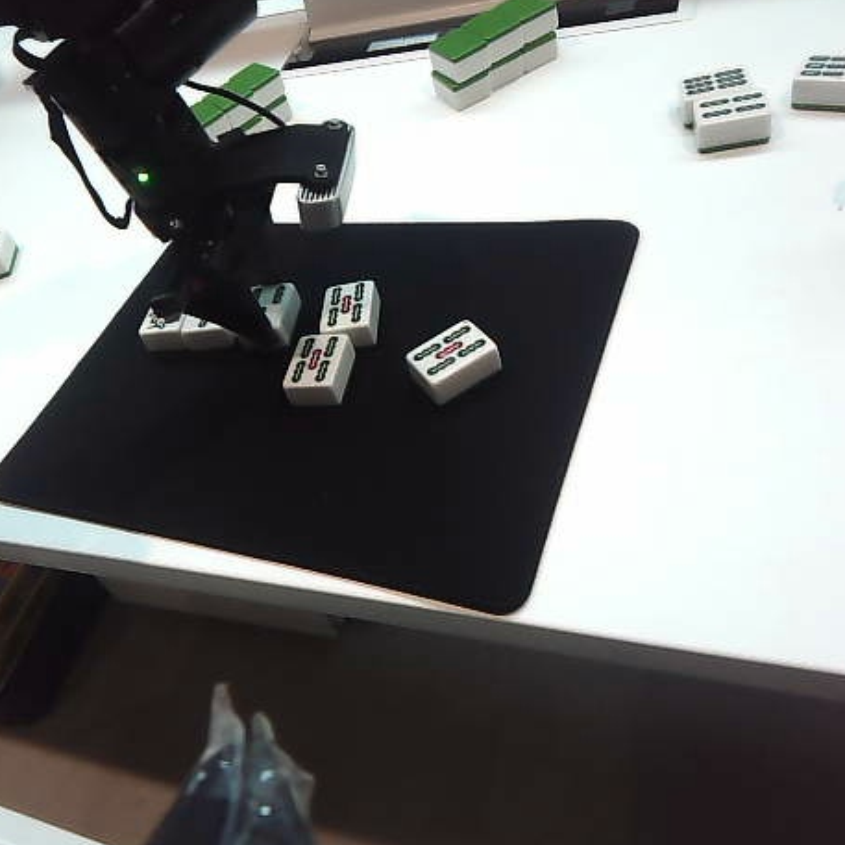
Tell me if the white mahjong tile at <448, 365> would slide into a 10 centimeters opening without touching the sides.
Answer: Yep
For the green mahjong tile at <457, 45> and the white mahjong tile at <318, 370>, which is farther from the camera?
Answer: The green mahjong tile
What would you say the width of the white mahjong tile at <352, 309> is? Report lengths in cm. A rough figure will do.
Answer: ~4 centimeters
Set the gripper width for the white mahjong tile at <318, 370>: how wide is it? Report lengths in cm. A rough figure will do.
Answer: ~4 centimeters
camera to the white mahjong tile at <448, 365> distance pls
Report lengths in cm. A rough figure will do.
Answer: ~47 centimeters
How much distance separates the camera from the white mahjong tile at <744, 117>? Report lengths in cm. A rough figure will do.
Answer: ~54 centimeters
